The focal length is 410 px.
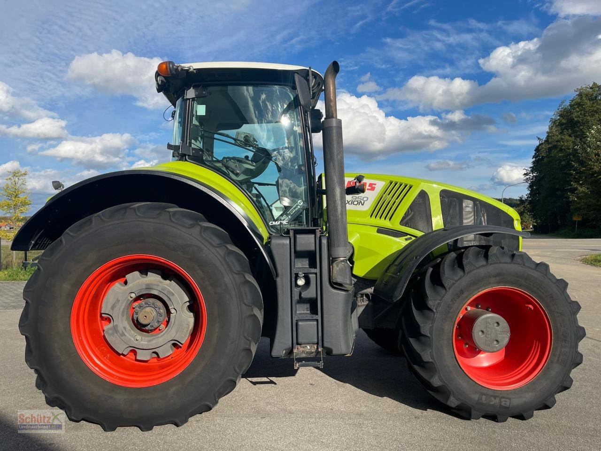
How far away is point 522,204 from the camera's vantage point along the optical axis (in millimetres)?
45531

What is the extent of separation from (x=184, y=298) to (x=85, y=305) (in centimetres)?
59

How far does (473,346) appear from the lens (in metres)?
2.81

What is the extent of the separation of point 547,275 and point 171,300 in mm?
2447

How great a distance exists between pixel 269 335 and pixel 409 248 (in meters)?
1.15

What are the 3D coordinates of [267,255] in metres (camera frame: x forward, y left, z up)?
(2.69, 0.21, -0.19)

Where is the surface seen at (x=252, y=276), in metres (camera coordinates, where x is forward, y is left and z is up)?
(2.69, 0.31, -0.33)

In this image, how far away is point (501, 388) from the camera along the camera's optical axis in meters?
2.64

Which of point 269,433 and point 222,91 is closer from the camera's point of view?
point 269,433

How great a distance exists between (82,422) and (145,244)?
117cm

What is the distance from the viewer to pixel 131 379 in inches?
98.6

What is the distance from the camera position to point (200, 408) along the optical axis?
2.43m

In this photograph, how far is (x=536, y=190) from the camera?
43.2 meters

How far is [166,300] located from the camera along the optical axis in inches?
102

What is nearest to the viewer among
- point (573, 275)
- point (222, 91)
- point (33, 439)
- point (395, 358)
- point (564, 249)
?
point (33, 439)

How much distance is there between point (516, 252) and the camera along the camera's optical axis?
2.75m

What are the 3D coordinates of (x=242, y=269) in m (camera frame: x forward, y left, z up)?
(2.53, 0.35, -0.27)

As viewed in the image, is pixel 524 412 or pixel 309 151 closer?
pixel 524 412

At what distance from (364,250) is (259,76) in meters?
1.56

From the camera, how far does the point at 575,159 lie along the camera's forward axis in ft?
112

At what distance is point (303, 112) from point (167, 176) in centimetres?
121

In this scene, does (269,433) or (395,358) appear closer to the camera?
(269,433)

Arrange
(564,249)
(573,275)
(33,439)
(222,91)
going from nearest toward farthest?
1. (33,439)
2. (222,91)
3. (573,275)
4. (564,249)
